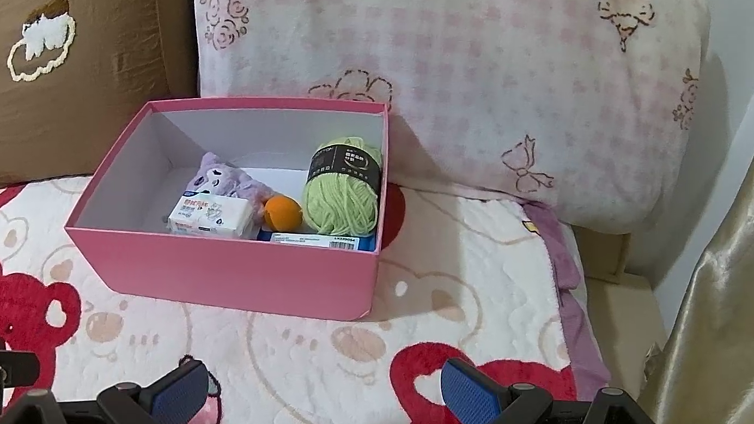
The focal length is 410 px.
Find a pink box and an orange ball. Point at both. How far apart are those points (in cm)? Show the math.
Pink box: at (271, 137), depth ≈ 45.0 cm
Orange ball: at (283, 216), depth ≈ 41.0 cm
Difference across the image ≈ 10.1 cm
Depth difference = 45.0 - 41.0 = 4.0 cm
Straight-line distance = sqrt(difference across the image^2 + depth difference^2) = sqrt(10.1^2 + 4.0^2) = 10.9 cm
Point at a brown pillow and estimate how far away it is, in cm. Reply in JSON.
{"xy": [44, 68], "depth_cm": 38.0}
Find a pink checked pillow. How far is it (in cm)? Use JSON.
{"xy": [531, 44], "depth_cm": 31.7}
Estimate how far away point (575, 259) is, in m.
0.416
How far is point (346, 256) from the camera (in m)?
0.288
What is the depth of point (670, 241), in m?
0.627
